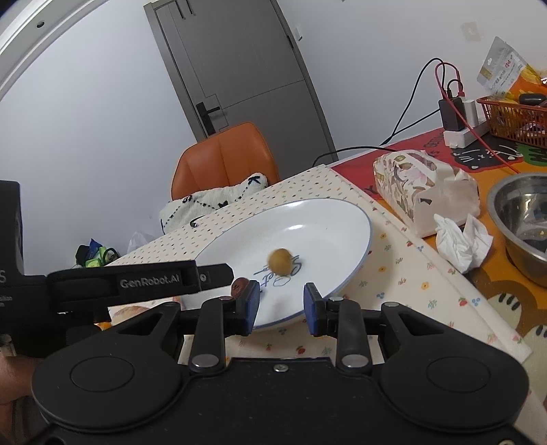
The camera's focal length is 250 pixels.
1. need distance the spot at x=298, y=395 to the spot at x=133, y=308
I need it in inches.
around 11.9 in
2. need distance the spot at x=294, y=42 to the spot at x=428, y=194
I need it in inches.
around 68.2 in
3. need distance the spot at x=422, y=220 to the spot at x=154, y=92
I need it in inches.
around 70.1 in
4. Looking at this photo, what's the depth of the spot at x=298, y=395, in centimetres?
around 4.6 cm
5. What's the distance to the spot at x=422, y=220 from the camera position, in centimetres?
around 22.1 cm
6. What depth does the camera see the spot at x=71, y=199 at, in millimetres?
around 1498 mm
